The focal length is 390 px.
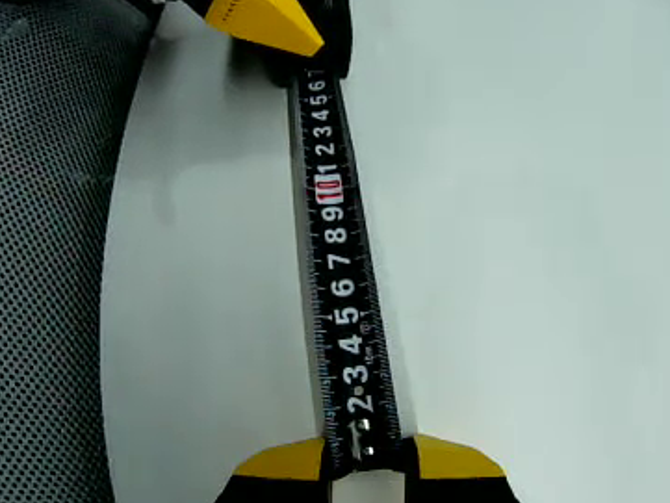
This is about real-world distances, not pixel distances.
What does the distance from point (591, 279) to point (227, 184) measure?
0.530 ft

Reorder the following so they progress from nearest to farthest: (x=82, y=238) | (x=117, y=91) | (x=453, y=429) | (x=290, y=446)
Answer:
1. (x=290, y=446)
2. (x=453, y=429)
3. (x=82, y=238)
4. (x=117, y=91)

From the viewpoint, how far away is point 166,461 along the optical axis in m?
0.13

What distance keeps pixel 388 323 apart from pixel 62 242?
172 mm

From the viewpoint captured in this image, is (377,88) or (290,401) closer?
(290,401)

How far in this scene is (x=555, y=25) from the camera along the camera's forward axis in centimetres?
18.4

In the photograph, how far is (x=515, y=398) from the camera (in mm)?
126

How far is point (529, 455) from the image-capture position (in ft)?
0.38

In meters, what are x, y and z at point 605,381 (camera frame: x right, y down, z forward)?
(0.105, 0.052, 0.121)

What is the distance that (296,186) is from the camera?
0.16 metres

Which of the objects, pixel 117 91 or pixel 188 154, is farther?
pixel 117 91

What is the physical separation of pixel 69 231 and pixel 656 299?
290 mm

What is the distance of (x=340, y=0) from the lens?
16.0 centimetres

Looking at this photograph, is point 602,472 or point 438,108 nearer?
point 602,472

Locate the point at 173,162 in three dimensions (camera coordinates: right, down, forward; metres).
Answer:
(-0.080, -0.043, 0.179)

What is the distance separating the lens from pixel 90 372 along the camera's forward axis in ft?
0.55

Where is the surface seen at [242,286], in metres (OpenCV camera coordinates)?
(-0.037, 0.014, 0.153)

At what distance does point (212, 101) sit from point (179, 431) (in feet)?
0.52

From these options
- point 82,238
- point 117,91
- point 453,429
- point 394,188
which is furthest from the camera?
point 117,91

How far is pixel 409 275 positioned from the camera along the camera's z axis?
14.6 cm

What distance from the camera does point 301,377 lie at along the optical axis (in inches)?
5.44

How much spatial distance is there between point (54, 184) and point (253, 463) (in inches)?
7.23

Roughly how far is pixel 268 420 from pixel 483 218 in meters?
0.12
